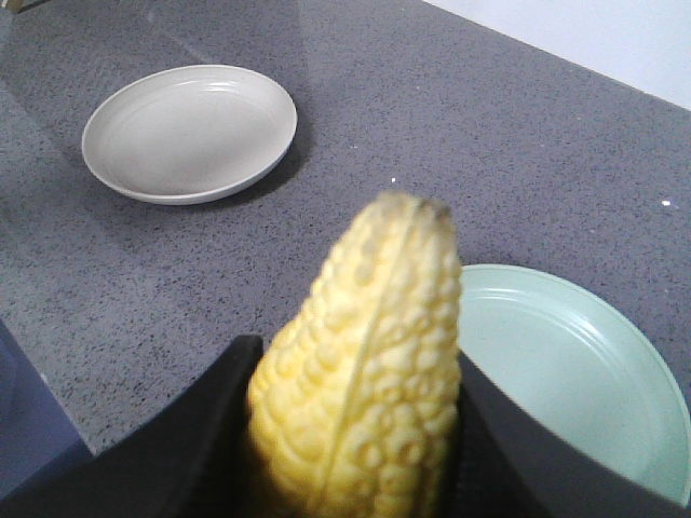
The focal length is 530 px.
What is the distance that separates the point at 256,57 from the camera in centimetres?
63.0

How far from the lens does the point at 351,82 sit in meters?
0.593

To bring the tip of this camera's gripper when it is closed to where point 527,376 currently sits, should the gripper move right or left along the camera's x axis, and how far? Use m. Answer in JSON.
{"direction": "right", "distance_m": 0.121}

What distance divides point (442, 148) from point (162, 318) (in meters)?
0.299

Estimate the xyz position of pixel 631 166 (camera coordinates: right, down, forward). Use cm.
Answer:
(26.4, -6.9, 49.7)

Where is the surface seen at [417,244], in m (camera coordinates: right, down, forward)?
(0.012, 0.000, 0.085)

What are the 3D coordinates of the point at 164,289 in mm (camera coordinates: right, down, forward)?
(-139, 37, 414)

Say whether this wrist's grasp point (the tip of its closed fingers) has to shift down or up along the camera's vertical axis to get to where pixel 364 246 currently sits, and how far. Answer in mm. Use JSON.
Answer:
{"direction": "up", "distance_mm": 29}

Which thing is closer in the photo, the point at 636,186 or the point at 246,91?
the point at 636,186

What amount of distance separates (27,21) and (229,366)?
0.777m

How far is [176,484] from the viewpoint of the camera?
6.4 cm

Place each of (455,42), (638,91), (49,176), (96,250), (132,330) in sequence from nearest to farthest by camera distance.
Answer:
(132,330) < (96,250) < (49,176) < (638,91) < (455,42)

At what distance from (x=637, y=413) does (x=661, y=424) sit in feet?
0.046

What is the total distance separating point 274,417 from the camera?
0.084m

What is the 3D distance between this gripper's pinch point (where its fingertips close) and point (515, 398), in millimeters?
264

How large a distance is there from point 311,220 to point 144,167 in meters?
0.169

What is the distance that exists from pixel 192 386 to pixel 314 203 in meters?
0.384

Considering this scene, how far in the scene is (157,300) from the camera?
40.7 cm

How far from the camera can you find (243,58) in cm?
63.0

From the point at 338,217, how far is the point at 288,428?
1.248 ft

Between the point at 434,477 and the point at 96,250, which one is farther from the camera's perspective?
the point at 96,250

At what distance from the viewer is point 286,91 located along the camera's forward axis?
0.583 m

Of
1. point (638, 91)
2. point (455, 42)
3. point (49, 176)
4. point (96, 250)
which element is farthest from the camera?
point (455, 42)

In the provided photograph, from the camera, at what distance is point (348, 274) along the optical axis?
0.280ft

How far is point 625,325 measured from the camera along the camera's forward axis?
0.359m

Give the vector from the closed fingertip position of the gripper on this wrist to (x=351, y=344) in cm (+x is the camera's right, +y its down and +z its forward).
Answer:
(0.1, -1.4, -3.9)

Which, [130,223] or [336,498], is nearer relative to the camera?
[336,498]
